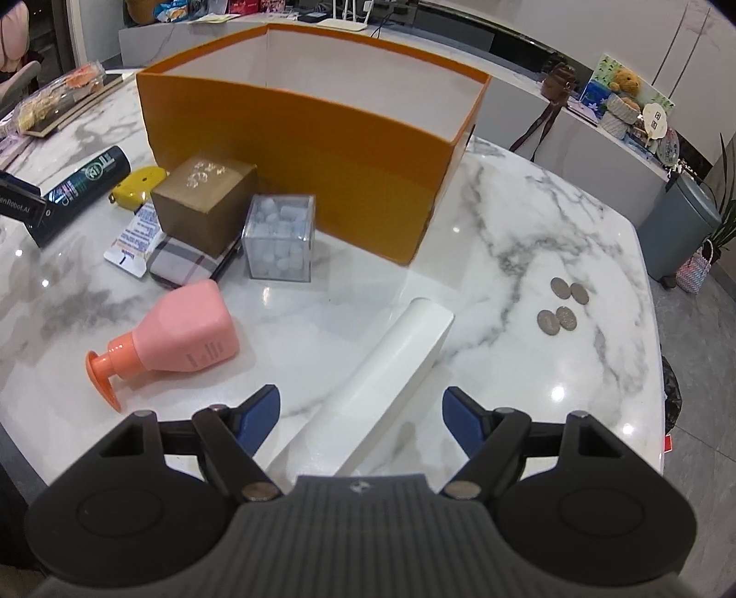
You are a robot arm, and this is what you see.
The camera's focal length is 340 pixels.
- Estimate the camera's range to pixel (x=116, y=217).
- 25.8 centimeters
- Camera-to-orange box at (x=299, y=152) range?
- 21.9 centimeters
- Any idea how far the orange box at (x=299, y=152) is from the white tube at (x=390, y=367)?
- 16.0 centimeters
